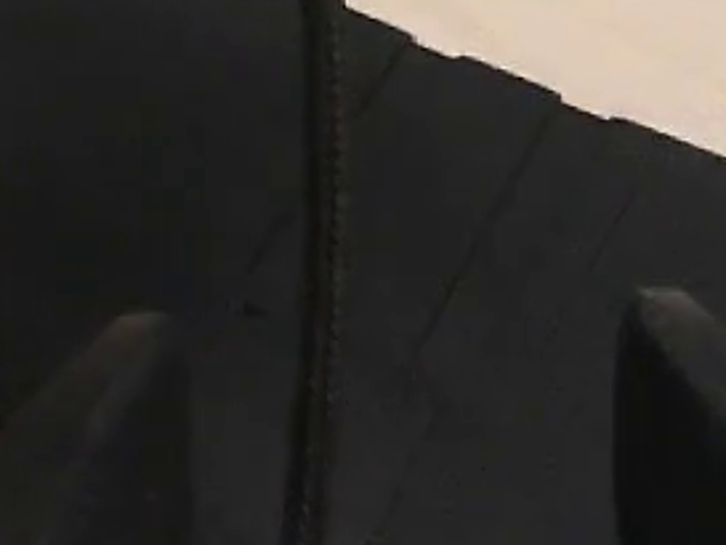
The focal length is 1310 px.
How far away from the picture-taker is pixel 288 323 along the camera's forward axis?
25.6 centimetres

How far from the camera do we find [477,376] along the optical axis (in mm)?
251

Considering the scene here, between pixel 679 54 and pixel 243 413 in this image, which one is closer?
pixel 243 413

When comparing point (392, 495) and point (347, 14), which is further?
point (347, 14)

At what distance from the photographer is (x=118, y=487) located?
94 mm

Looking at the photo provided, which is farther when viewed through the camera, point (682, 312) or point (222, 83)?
point (222, 83)

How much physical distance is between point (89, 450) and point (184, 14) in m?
0.220

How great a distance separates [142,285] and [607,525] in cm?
9.8

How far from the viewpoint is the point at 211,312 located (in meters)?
0.257

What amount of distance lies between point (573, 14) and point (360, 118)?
0.140 m

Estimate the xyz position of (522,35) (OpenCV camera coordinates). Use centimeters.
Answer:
(4.8, -7.1, 39.2)

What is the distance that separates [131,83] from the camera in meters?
0.287

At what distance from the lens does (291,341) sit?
254 millimetres

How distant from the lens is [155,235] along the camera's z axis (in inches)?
10.48

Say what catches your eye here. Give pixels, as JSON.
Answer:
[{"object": "cord", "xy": [315, 176]}]

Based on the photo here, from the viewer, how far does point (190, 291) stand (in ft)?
0.851

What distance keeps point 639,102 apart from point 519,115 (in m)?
0.105

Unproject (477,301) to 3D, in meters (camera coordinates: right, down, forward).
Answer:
(0.022, 0.006, 0.259)
